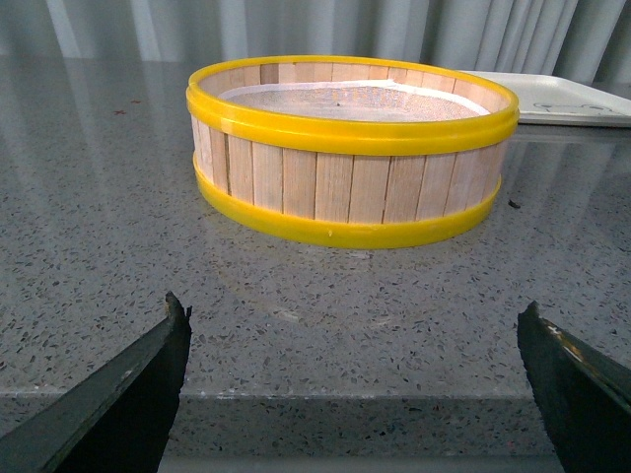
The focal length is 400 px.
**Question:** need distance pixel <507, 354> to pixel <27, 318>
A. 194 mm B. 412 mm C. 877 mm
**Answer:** A. 194 mm

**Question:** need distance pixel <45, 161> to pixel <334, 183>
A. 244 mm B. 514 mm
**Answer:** A. 244 mm

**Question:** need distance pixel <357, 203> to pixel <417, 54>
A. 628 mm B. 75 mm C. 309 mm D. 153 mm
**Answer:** A. 628 mm

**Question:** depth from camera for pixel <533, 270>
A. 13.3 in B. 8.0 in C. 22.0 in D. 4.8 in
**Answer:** B. 8.0 in

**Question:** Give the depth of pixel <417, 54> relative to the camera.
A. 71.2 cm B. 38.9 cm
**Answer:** A. 71.2 cm

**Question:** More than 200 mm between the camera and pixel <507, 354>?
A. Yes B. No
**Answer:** B. No

